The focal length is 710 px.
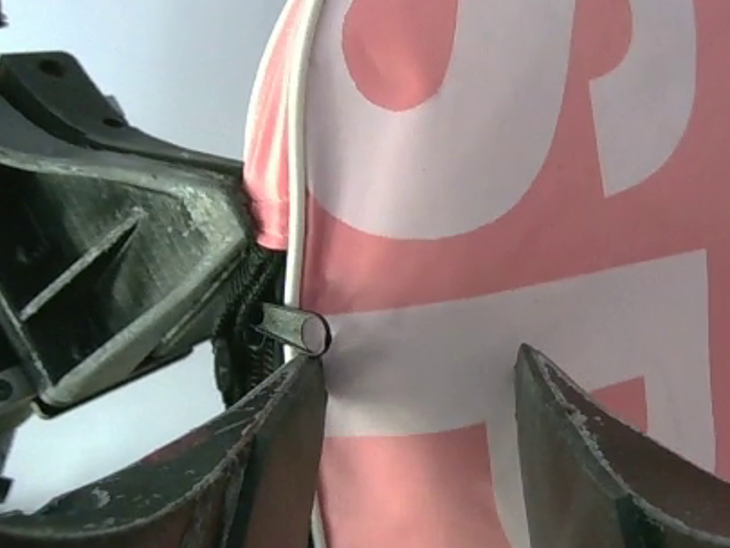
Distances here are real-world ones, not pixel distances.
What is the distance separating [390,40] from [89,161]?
77 millimetres

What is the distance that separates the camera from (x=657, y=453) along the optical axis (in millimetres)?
88

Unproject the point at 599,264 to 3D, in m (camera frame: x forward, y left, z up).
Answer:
(0.159, -0.054, 0.002)

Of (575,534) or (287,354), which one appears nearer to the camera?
(575,534)

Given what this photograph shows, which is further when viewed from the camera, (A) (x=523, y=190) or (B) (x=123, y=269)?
(B) (x=123, y=269)

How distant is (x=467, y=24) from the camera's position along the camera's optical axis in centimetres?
14.8

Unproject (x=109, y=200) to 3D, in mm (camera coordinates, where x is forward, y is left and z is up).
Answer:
(171, 59, 17)

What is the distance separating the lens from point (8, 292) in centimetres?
18.4

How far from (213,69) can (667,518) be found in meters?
0.491

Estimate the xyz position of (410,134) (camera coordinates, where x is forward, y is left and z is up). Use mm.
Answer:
(144, -9, 29)

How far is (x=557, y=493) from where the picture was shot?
0.097 m

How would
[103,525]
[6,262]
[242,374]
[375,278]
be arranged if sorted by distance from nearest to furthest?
[103,525]
[375,278]
[242,374]
[6,262]

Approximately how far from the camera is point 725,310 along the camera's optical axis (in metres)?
0.176

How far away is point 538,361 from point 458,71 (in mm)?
63

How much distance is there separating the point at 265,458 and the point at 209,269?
68mm

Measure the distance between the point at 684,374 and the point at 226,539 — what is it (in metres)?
0.134

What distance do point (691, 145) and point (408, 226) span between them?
0.079 m

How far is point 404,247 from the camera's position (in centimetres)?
14.3

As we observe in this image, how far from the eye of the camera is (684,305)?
0.170m

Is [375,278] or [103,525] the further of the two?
[375,278]

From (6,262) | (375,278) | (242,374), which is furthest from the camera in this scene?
(6,262)

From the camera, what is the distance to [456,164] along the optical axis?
146 mm

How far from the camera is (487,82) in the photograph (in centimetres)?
14.9
